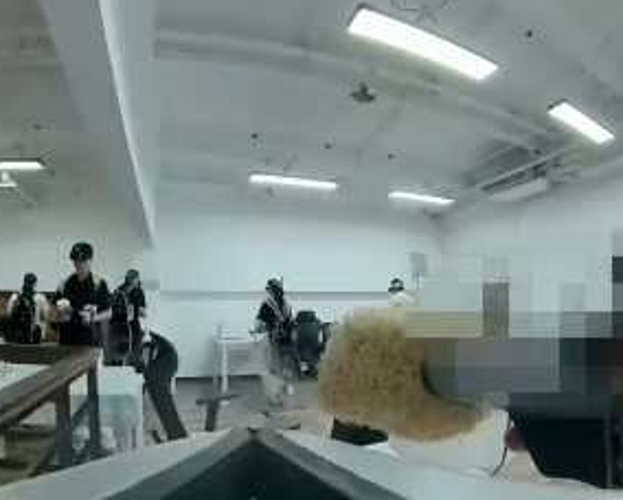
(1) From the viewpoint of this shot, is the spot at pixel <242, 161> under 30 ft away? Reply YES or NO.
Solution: YES.
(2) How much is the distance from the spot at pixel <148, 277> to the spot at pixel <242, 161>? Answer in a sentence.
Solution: My estimate is 7.3 ft.
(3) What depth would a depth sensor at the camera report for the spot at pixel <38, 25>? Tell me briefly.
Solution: Close to 5.9 ft.
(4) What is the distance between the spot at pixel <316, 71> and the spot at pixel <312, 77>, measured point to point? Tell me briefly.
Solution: Approximately 0.3 ft.
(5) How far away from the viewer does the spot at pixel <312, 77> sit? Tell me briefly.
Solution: 9.7 ft from the camera.
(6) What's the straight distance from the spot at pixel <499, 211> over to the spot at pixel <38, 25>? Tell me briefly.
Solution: Somewhere around 22.4 ft.
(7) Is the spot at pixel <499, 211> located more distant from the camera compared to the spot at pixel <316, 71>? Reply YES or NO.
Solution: YES.
